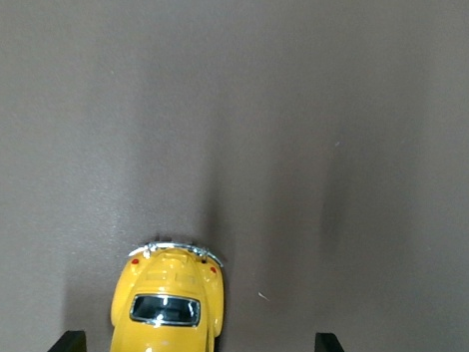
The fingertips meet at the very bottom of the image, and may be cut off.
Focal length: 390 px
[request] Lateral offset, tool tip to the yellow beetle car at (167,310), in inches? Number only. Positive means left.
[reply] +0.5
